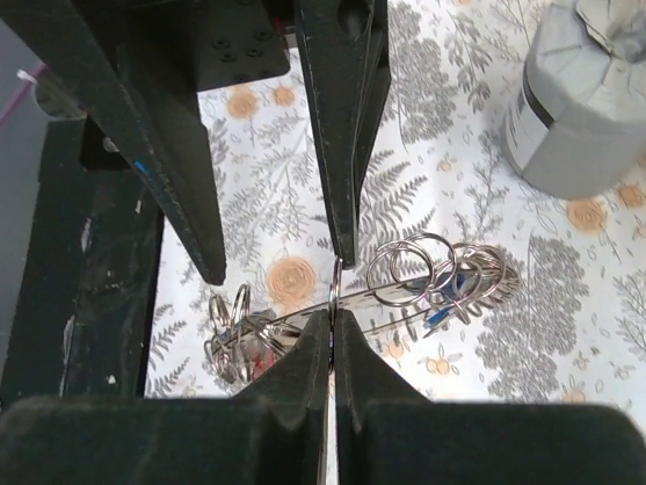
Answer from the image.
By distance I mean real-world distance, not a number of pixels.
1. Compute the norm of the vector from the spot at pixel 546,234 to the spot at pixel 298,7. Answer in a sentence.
It's about 30.2 cm.
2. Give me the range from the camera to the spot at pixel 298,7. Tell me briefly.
About 11.3 cm.
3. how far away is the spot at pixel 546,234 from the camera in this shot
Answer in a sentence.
I'd say 35.0 cm.
